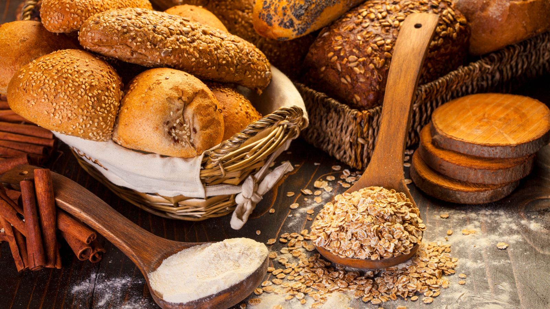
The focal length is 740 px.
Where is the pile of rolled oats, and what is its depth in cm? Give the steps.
Location: (362, 284)
Edge pixels: (270, 276), (453, 273)
Span in pixels = sqrt((453 - 270)**2 + (276 - 273)**2) = 183 px
Actual span ~ 15.0 cm
Distance from the camera = focal length * actual span / span in pixels = 740 * 15.0 / 183 = 60.7 cm
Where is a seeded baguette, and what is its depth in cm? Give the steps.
Location: (175, 46)
Edge pixels: (83, 24), (269, 69)
Span in pixels = sqrt((269 - 83)**2 + (69 - 24)**2) = 191 px
Actual span ~ 16.6 cm
Distance from the camera = focal length * actual span / span in pixels = 740 * 16.6 / 191 = 64.3 cm
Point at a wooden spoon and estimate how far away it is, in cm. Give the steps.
Location: (394, 125)
Edge pixels: (361, 268), (420, 13)
Span in pixels = sqrt((420 - 361)**2 + (268 - 13)**2) = 262 px
Actual span ~ 24.3 cm
Distance from the camera = focal length * actual span / span in pixels = 740 * 24.3 / 262 = 68.6 cm
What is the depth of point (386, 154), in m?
0.678
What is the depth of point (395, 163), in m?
0.672
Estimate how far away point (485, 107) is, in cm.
72.6
